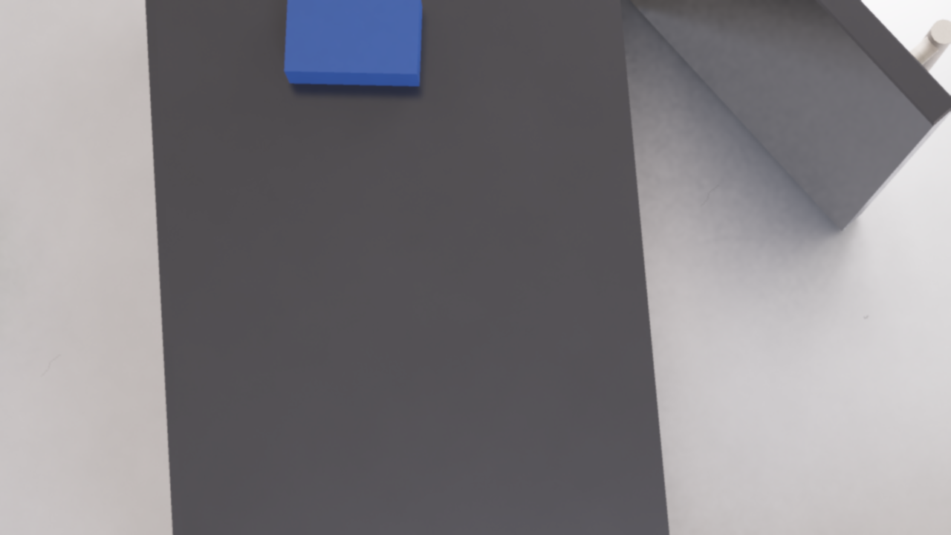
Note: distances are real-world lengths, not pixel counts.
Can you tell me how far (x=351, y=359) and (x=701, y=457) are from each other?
0.939ft

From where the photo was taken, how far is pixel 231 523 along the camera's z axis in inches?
30.77

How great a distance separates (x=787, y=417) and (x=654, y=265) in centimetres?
10.4

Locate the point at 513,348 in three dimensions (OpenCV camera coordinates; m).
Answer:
(0.015, 0.032, 0.790)

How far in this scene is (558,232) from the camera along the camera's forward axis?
2.617ft

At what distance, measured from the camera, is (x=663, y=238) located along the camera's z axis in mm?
1036

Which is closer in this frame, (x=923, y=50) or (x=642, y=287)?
(x=642, y=287)

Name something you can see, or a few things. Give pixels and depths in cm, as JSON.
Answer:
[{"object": "block", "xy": [354, 41], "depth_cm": 79.3}]

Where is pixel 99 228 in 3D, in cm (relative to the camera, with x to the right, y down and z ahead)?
(-19.7, -2.0, 104.4)

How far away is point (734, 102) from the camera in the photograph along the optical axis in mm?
1027

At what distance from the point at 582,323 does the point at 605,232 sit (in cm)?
3.8

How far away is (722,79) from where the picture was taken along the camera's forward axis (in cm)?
101.4

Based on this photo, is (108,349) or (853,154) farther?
(108,349)

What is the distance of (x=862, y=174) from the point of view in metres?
0.929

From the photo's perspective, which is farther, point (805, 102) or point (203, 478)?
point (805, 102)

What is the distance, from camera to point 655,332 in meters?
1.028

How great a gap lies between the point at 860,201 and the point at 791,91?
0.073m

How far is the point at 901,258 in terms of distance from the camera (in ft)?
3.385
